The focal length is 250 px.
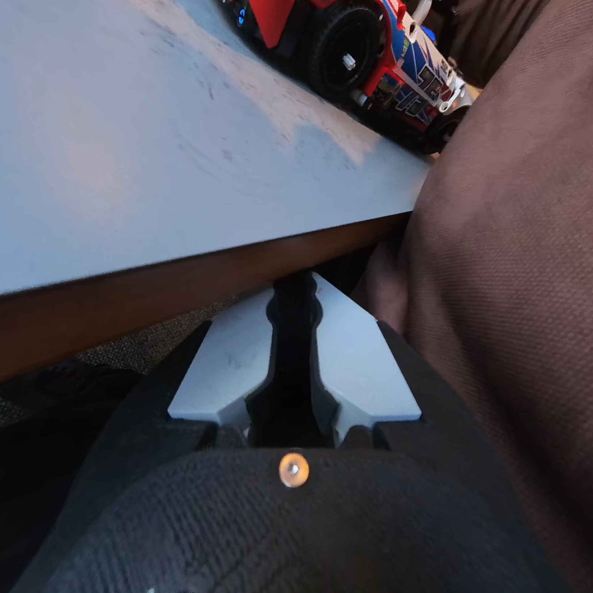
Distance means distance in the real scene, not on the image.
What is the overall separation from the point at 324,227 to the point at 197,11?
120mm

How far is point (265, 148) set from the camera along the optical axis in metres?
0.09

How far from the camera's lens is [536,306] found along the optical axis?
0.263 feet

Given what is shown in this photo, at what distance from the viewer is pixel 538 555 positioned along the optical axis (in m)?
0.04

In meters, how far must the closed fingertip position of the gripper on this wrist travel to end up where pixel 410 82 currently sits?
0.17

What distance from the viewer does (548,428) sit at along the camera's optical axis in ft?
0.24

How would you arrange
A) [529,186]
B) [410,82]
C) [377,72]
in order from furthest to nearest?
[410,82] > [377,72] > [529,186]

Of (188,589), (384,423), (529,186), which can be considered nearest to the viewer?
(188,589)

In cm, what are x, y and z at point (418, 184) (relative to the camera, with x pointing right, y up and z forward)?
(9.0, 8.2, 18.3)

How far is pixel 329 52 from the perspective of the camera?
135 mm

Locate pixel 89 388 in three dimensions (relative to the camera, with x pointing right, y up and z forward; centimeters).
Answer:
(-41.6, -18.5, 50.0)

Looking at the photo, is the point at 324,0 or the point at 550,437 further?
the point at 324,0

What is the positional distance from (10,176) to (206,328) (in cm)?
6.1

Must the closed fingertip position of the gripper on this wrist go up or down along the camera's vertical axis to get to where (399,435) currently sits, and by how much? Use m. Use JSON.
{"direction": "down", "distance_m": 0.048}

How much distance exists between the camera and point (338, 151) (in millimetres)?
126

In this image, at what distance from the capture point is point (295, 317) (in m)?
0.14

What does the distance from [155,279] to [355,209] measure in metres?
0.08

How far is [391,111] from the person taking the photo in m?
0.19

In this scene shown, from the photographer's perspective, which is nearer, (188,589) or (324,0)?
(188,589)

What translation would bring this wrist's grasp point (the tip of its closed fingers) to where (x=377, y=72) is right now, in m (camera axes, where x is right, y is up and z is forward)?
(0.051, 0.126, 0.004)

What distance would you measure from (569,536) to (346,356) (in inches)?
3.32

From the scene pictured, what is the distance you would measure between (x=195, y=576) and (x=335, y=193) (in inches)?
4.37

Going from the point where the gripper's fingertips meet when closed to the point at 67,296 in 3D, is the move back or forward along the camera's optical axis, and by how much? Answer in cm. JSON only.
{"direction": "back", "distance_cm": 11.2}

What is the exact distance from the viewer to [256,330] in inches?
3.57

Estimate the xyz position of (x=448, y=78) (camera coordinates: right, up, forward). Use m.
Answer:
(0.121, 0.174, 0.199)

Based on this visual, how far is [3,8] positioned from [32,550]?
6.55 inches

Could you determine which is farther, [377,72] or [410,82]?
[410,82]
